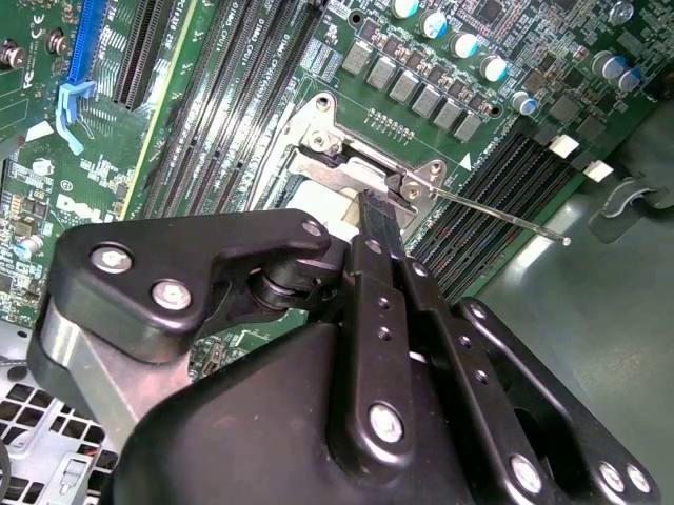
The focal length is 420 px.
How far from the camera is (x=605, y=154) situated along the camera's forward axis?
0.586ft

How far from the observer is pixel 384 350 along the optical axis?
0.261ft

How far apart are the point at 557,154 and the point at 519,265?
0.066 m

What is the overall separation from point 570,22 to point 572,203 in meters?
0.078

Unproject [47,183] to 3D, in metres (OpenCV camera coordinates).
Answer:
(-0.127, -0.029, 0.182)

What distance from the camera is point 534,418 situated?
0.326 feet

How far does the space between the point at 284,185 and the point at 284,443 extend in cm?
13.3

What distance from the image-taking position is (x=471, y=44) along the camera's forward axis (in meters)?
0.146

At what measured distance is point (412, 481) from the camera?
0.065 meters

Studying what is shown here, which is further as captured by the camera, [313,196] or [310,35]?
[313,196]

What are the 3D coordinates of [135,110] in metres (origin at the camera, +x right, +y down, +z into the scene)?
(-0.080, -0.056, 0.165)

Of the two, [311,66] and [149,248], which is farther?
[311,66]

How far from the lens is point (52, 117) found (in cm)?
16.6

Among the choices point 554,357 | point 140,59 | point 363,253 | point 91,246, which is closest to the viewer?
point 91,246

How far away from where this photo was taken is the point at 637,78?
15.4cm

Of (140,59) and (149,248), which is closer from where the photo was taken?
(149,248)

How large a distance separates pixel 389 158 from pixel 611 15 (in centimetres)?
9.3

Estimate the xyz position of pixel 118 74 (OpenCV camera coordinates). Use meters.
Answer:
(-0.080, -0.064, 0.151)

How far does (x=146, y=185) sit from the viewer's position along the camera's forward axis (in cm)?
16.7

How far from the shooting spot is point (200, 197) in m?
0.184

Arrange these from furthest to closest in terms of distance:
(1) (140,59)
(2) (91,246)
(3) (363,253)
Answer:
(1) (140,59) > (3) (363,253) > (2) (91,246)

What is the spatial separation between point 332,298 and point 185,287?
51 millimetres

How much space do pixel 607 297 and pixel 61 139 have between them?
229 mm
